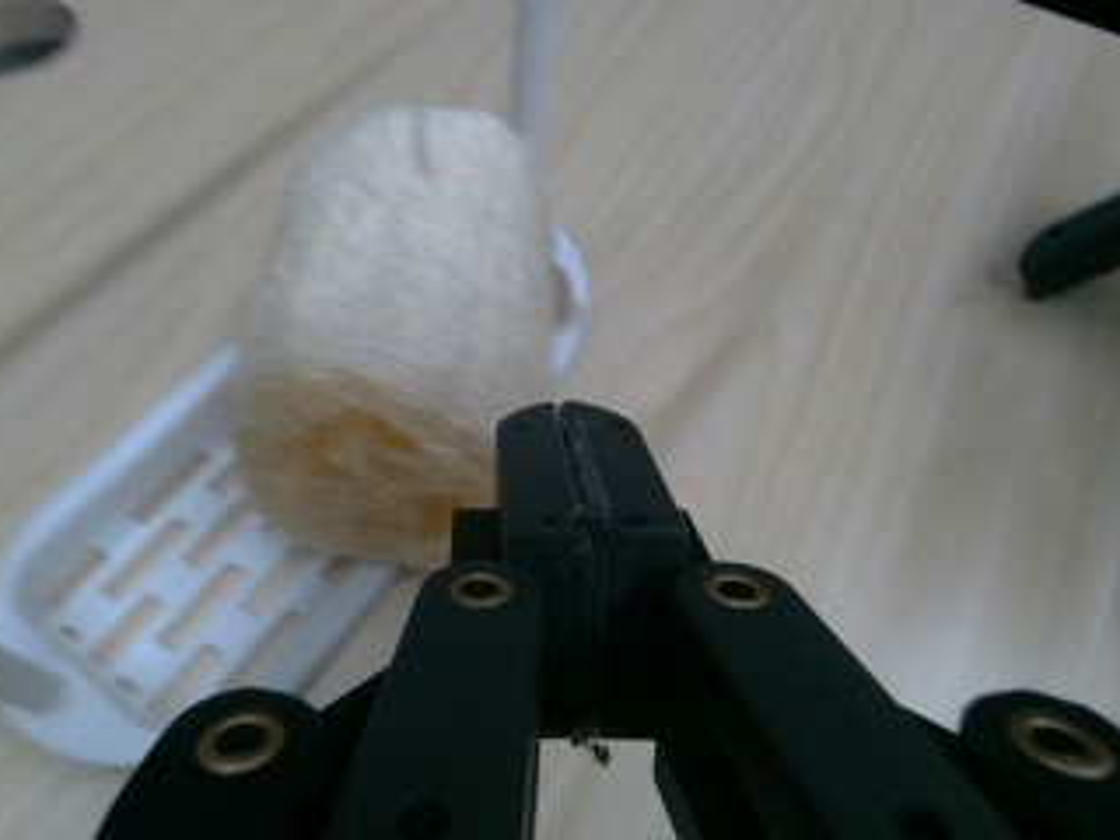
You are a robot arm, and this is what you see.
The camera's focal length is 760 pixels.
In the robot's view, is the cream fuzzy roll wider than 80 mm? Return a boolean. false
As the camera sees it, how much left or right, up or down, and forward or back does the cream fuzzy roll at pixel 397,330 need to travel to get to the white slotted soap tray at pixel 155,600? left by 58 mm, down by 56 mm and forward by 32 mm
